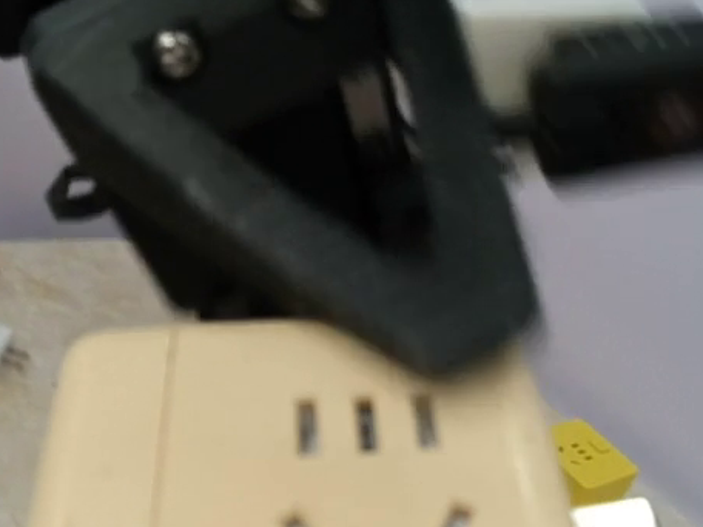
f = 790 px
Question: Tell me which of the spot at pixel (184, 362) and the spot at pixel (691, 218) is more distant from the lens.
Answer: The spot at pixel (691, 218)

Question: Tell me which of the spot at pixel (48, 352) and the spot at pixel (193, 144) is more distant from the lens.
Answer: The spot at pixel (48, 352)

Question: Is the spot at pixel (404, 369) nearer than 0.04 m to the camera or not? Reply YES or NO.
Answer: NO

